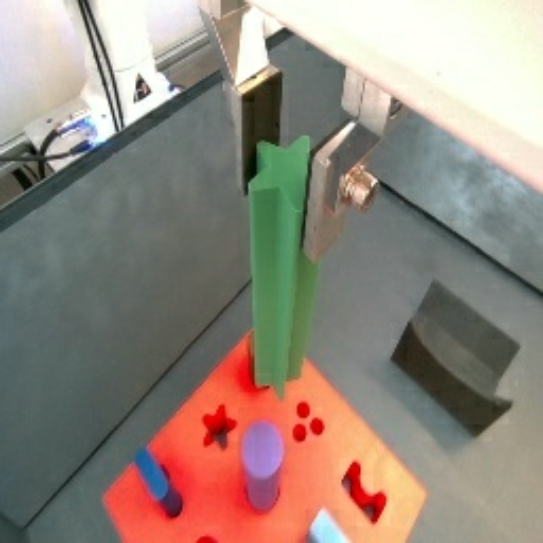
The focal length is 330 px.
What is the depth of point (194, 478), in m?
0.338
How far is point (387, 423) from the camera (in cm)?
41.4
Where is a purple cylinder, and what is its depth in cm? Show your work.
Pixel: (264, 450)
Edges: (244, 466), (278, 466)
Size in pixels = 278 - 244 = 34 px
Physical size ≈ 2.5 cm
Depth = focal length · physical size / size in pixels = 330 · 2.5 / 34 = 24.3 cm
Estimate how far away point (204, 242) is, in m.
0.467
